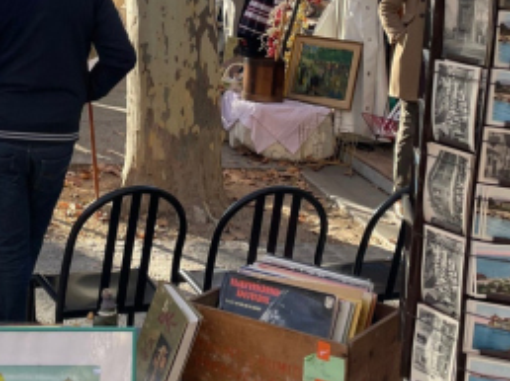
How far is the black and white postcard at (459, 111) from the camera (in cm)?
259.0
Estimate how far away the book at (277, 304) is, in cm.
313.3
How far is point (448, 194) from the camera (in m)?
2.621
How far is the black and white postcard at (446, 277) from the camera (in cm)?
265.0
